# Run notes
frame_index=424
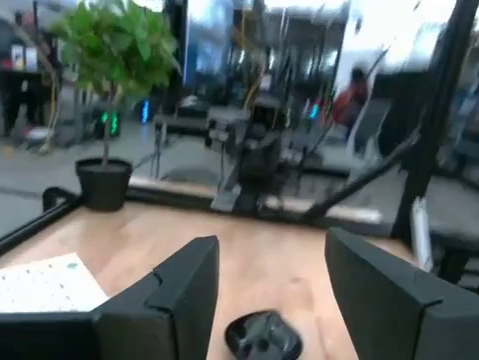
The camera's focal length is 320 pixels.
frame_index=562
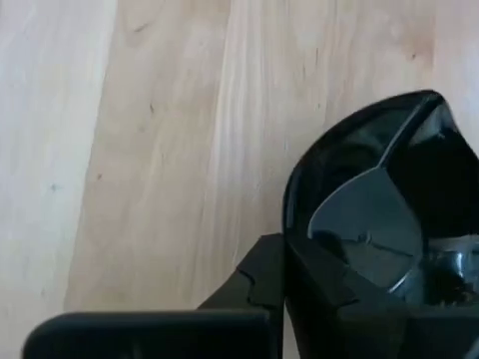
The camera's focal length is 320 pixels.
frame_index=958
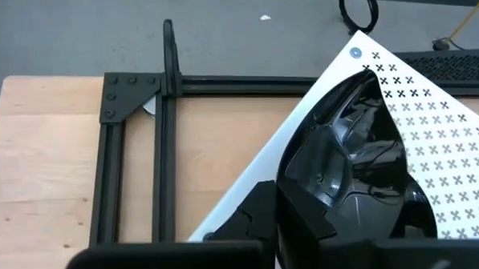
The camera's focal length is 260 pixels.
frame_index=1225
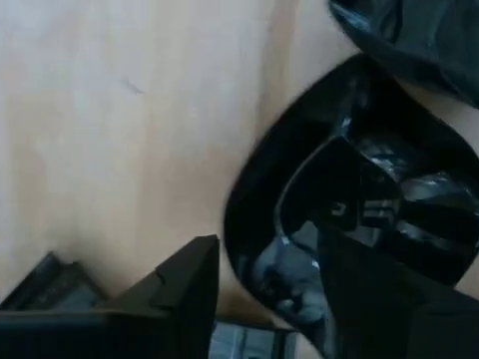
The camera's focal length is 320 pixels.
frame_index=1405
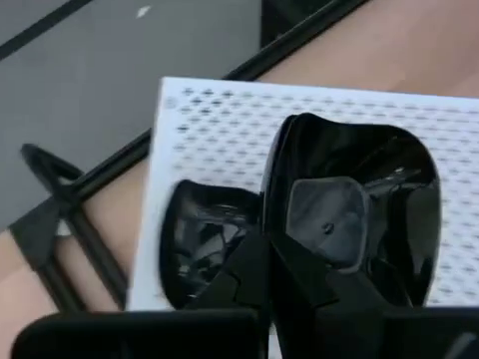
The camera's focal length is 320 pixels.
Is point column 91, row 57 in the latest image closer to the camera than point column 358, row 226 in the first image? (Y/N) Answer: N
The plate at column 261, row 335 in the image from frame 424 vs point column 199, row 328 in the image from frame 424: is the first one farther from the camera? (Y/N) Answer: Y
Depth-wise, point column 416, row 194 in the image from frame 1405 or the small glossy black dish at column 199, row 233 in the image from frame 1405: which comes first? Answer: point column 416, row 194 in the image from frame 1405
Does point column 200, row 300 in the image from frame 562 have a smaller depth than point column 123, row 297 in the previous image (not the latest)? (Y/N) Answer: N
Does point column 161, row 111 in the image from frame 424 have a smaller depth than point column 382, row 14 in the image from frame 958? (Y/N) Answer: Y
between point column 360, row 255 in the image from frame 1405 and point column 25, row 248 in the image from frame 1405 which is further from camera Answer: point column 25, row 248 in the image from frame 1405
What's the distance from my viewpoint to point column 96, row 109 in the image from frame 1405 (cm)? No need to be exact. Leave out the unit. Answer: 132
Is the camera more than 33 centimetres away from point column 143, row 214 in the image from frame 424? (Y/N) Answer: Y
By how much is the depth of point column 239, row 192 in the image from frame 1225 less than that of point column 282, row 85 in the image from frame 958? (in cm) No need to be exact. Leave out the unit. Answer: 19
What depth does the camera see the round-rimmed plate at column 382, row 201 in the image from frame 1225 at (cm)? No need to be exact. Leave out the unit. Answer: 13
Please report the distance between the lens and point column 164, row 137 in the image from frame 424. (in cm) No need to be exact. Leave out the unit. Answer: 122
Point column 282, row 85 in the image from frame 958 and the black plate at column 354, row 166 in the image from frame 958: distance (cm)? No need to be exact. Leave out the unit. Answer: 21
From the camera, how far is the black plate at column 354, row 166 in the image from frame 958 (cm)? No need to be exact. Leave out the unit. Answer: 13
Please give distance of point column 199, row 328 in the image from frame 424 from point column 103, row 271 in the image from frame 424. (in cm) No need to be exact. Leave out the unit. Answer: 48
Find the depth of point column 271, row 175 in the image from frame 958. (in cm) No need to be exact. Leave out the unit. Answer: 16
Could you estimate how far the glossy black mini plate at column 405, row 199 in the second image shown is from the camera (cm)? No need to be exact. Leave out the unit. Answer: 12
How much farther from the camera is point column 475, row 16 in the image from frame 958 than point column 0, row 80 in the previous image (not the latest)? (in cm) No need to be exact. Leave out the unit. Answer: 147
